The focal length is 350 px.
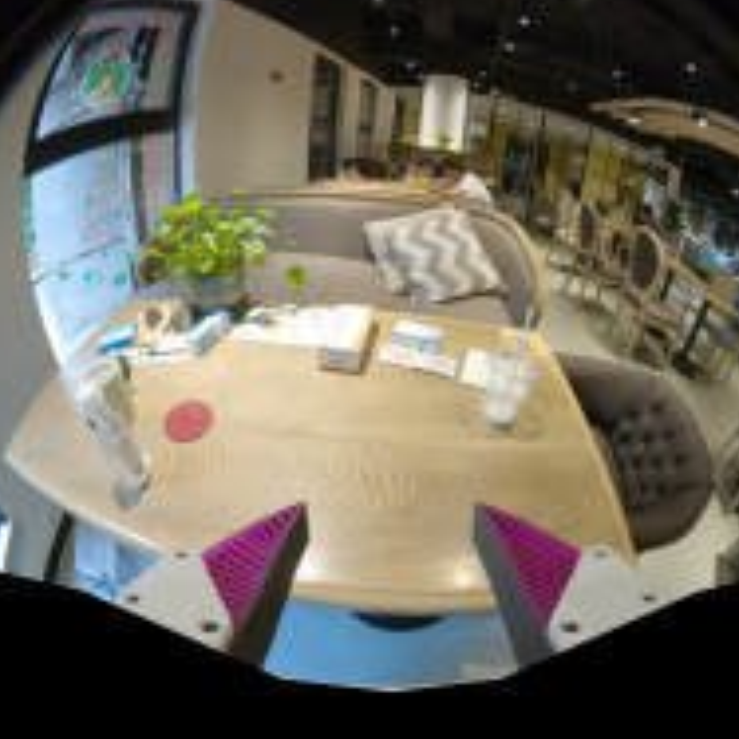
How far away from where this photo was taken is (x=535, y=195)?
4984mm

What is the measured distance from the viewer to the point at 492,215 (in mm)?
1443

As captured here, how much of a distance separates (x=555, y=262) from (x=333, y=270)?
11.213 ft

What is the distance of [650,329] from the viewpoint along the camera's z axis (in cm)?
247.7

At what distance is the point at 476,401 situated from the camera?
574mm

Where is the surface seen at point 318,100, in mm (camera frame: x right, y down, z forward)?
(-675, -3207, 3141)

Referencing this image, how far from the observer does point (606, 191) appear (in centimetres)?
444.7

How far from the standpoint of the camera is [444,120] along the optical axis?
3.993 meters

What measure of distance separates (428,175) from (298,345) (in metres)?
3.238

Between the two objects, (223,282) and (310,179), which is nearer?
(223,282)

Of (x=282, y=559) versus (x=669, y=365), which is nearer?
(x=282, y=559)

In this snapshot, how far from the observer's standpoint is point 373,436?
0.502m

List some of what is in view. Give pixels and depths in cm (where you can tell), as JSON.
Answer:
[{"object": "potted plant", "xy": [211, 243], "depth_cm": 61.4}, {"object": "grey chair", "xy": [654, 444], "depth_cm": 67.2}, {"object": "clear bottle", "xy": [112, 428]}, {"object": "small red coaster", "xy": [191, 420], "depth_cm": 49.8}, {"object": "box", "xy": [337, 333], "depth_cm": 62.1}, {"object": "clear glass", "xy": [507, 381]}]

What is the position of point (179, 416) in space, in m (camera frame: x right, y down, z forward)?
(-0.313, 0.075, 0.503)

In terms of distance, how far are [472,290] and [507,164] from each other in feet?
17.001

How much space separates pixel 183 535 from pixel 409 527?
0.931ft

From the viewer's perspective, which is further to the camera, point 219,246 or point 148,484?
point 219,246

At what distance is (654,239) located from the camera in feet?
5.033
